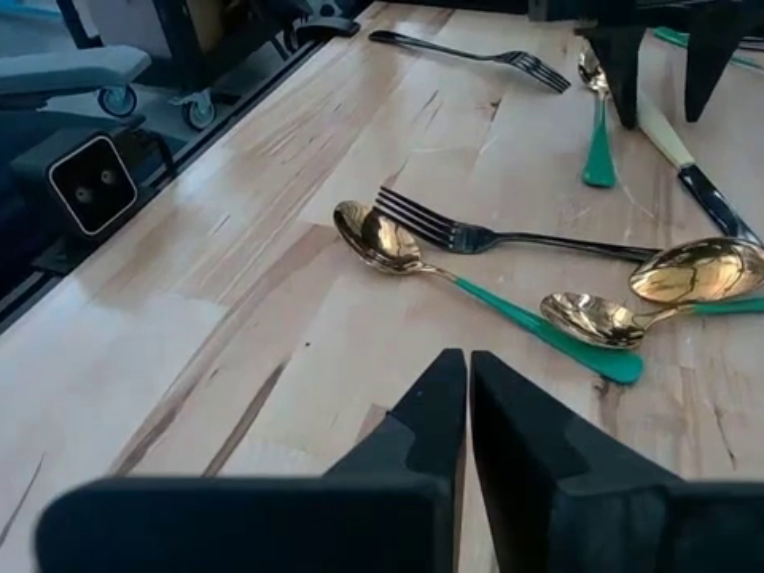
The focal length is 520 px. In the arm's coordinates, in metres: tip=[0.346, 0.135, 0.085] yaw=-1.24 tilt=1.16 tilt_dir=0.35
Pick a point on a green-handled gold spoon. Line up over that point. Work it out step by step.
Green-handled gold spoon: at (382, 244)
Spot straight below the gripper: (466, 544)
Gap right in the image ≈ -0.035 m
Gap up in the image ≈ 0.144 m
Image right, in the arm's axes = (cos(yaw), sin(yaw)) = (cos(-1.24), sin(-1.24)) = (0.325, -0.946)
Image up, in the arm's axes = (-sin(yaw), cos(yaw)) = (0.946, 0.325)
Move = gap right * image right + gap up * image up = -0.035 * (0.325, -0.946) + 0.144 * (0.946, 0.325) = (0.125, 0.080) m
Goal = tip + move = (0.346, 0.135) + (0.125, 0.080) = (0.471, 0.215) m
Distance to move = sqrt(0.125^2 + 0.080^2) = 0.148 m
Lined up before moving (within 0.02 m)? 0.148 >= 0.02, so no
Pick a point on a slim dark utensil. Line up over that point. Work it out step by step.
Slim dark utensil: at (516, 58)
Spot straight below the gripper: (466, 544)
Gap right in the image ≈ 0.066 m
Gap up in the image ≈ 0.391 m
Image right, in the arm's axes = (cos(yaw), sin(yaw)) = (cos(-1.24), sin(-1.24)) = (0.325, -0.946)
Image up, in the arm's axes = (-sin(yaw), cos(yaw)) = (0.946, 0.325)
Move = gap right * image right + gap up * image up = 0.066 * (0.325, -0.946) + 0.391 * (0.946, 0.325) = (0.391, 0.065) m
Goal = tip + move = (0.346, 0.135) + (0.391, 0.065) = (0.737, 0.200) m
Distance to move = sqrt(0.391^2 + 0.065^2) = 0.396 m
Lined up before moving (within 0.02 m)? 0.396 >= 0.02, so no
